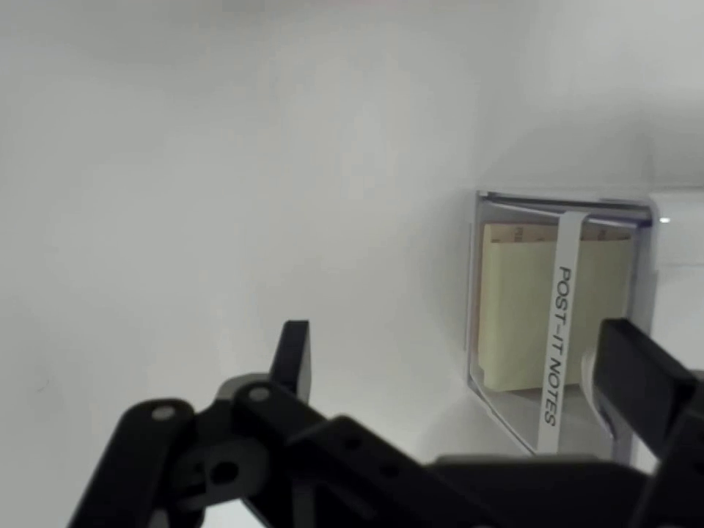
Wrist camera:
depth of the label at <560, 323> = 19.3 cm.
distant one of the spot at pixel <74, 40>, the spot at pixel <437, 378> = The spot at pixel <437, 378>.
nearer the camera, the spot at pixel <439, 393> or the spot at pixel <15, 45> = The spot at pixel <15, 45>.
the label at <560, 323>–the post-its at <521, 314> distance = 6.5 cm.
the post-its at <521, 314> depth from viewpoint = 25.7 cm.
